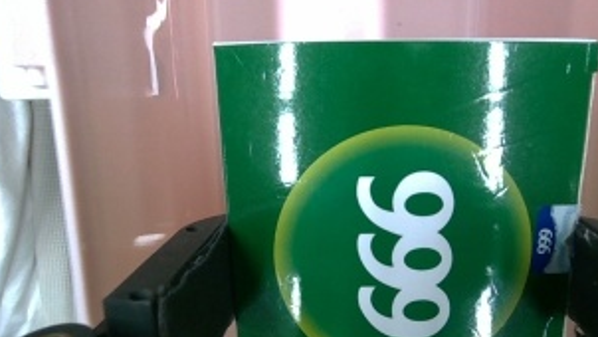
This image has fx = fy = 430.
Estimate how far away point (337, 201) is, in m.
0.084
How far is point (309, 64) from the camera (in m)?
0.078
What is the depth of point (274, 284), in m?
0.089
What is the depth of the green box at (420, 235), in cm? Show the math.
Real size ~ 6.8 cm
Endpoints: (232, 235), (565, 235)
Size in the image = 565 - 232 = 333 px
Distance from the camera = focal length * real size / size in the image = 430 * 6.8 / 333 = 8.8 cm
